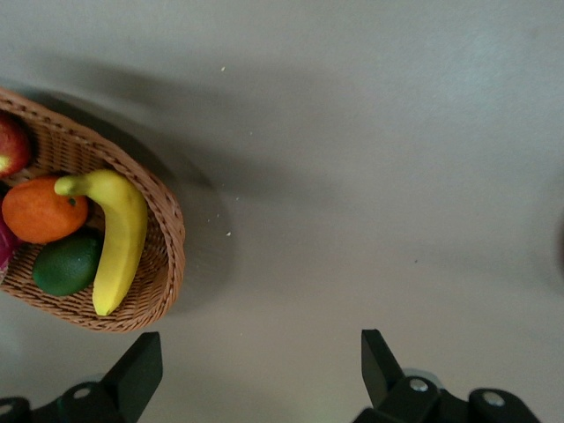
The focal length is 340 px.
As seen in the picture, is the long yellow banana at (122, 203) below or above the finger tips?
In the picture, the long yellow banana at (122, 203) is above the finger tips.
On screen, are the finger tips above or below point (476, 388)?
In the photo, the finger tips are above point (476, 388).
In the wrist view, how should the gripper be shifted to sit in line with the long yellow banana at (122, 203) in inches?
Slide 5.7 inches to the left and 2.0 inches up.
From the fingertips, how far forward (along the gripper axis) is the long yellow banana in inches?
6.7 inches forward.
